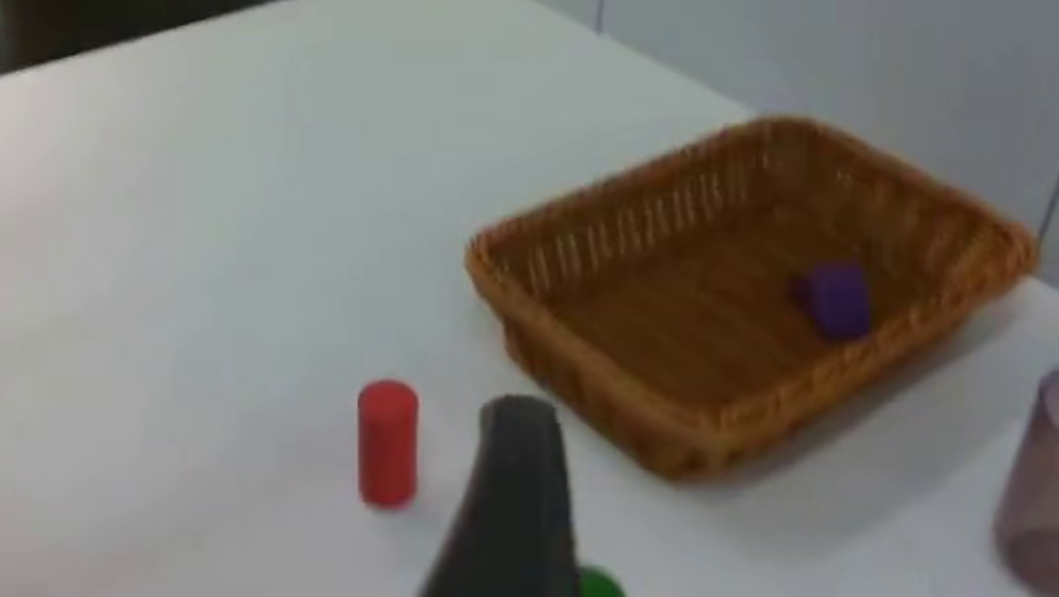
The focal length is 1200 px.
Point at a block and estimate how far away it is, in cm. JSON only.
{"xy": [830, 297], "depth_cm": 71.0}
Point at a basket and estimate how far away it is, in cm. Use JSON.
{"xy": [577, 352], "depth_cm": 60.7}
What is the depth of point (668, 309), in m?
0.727
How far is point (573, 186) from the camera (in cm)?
84.6
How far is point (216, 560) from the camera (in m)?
0.562
